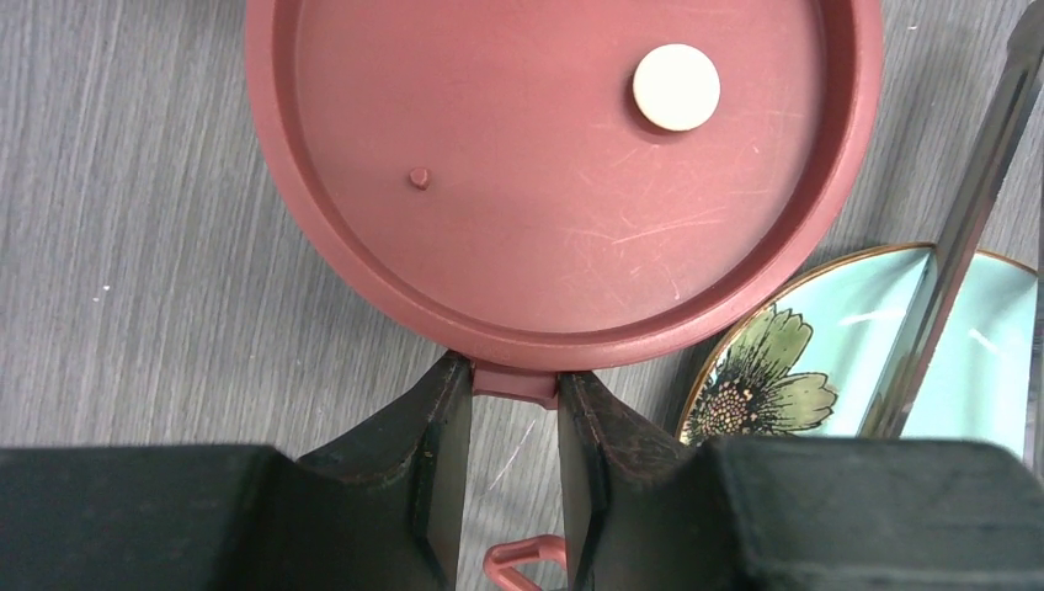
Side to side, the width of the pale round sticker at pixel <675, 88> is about 2 centimetres.
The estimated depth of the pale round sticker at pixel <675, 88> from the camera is 12 centimetres.
